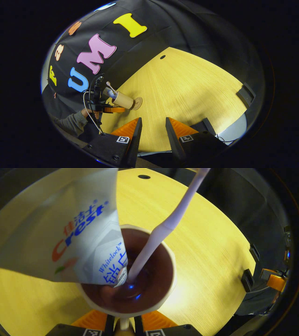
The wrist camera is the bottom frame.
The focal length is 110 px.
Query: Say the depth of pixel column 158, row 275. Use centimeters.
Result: Around 10.9 centimeters.
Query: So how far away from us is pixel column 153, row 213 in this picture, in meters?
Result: Around 0.273 meters.
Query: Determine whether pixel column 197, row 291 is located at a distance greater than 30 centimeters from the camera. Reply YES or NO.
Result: NO.
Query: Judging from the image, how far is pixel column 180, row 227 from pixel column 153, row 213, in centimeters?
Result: Around 8.0 centimeters.
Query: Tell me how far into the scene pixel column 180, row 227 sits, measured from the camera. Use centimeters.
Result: Around 27.2 centimeters.
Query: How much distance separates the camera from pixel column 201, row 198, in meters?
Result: Around 0.377 meters.
